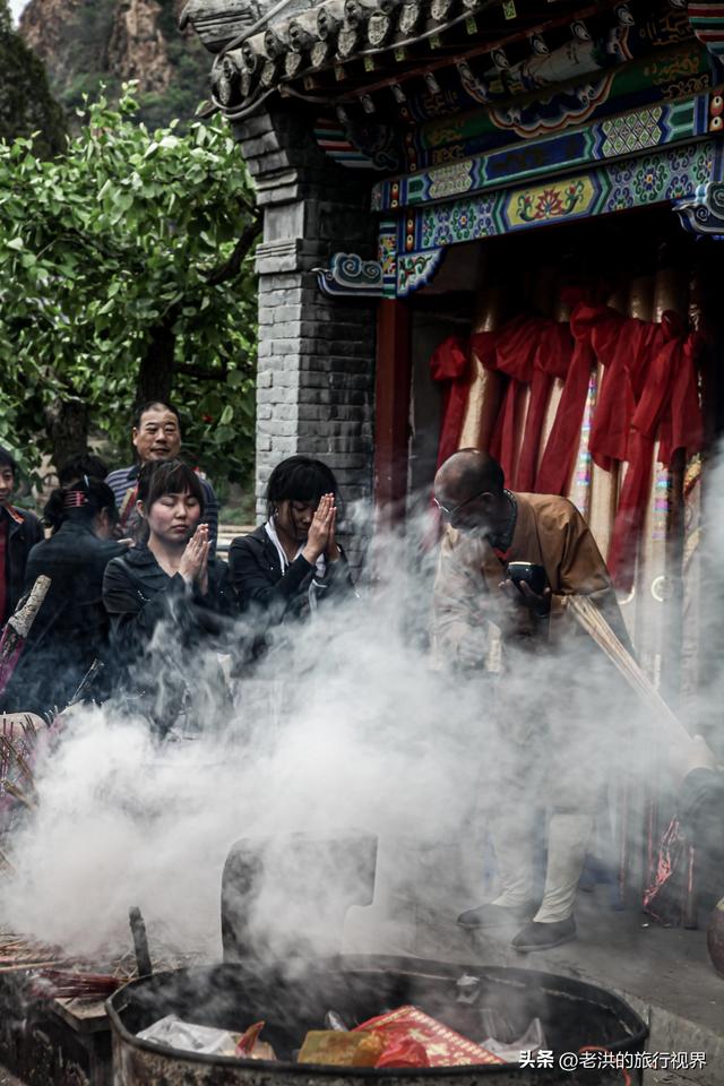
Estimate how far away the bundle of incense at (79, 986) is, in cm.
404.3
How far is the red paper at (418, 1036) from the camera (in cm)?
350.8
